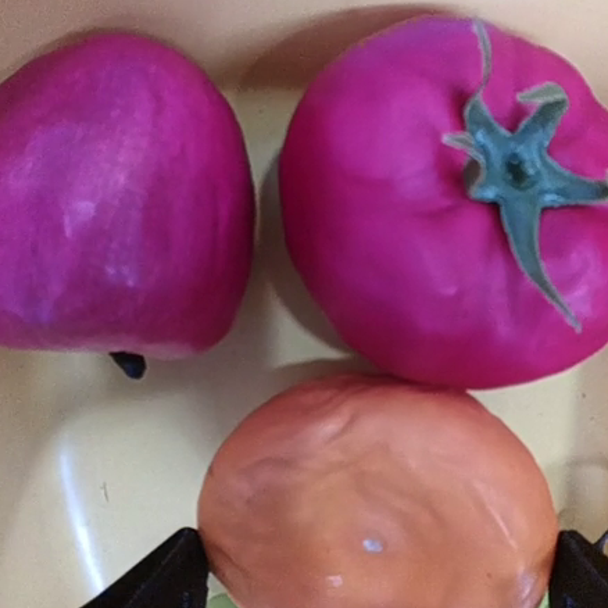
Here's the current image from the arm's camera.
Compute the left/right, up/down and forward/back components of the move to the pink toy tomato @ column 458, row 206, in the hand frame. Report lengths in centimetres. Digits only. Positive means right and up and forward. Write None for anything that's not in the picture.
+1.2, +7.4, +0.8
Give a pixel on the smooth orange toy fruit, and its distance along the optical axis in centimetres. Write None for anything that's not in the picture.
column 382, row 507, 8.0 cm
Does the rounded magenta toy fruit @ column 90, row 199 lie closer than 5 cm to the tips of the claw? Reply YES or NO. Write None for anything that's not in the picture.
NO
